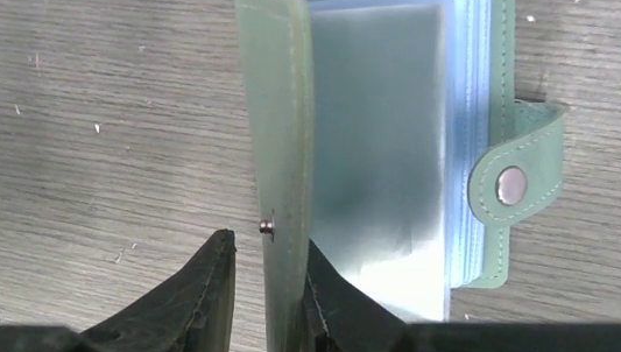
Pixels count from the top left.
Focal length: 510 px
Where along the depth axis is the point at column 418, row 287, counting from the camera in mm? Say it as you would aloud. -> one hundred fifty millimetres
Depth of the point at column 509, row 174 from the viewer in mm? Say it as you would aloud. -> one hundred twenty-eight millimetres
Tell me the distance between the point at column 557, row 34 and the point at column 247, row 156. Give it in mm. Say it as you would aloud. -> one hundred three millimetres
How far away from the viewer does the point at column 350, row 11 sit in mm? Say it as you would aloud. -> one hundred thirty-nine millimetres
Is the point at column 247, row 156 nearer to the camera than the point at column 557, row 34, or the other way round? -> the point at column 557, row 34
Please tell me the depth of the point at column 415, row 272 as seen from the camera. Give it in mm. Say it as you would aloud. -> one hundred forty-nine millimetres
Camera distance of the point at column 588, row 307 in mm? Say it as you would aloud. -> one hundred seventy-seven millimetres
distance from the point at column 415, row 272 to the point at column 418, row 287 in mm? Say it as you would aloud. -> five millimetres
